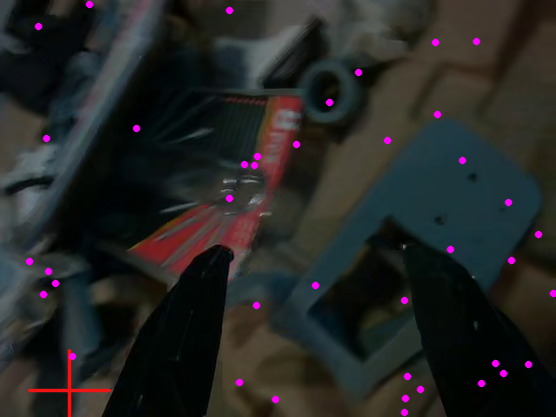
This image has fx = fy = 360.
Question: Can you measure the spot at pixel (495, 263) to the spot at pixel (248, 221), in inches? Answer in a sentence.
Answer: The direct distance between the spot at pixel (495, 263) and the spot at pixel (248, 221) works out to 3.8 inches.

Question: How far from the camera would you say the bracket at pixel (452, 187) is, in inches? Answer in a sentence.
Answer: The camera sees the bracket at pixel (452, 187) at a depth of 4.5 inches.

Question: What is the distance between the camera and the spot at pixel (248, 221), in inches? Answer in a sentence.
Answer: The depth of the spot at pixel (248, 221) is 6.3 inches.

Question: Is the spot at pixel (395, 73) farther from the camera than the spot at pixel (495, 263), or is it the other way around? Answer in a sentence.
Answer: Depth comparison of the spot at pixel (395, 73) and the spot at pixel (495, 263): the farther is the spot at pixel (395, 73).

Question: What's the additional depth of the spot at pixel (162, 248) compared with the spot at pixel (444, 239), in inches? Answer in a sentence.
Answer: The distance from the camera to the spot at pixel (162, 248) exceeds that to the spot at pixel (444, 239) by 2.7 inches.

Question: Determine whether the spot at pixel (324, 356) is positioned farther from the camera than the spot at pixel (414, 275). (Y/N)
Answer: Y.

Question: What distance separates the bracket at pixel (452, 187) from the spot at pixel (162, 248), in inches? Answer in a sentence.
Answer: Going straight from the bracket at pixel (452, 187) to the spot at pixel (162, 248) covers 5.3 inches.

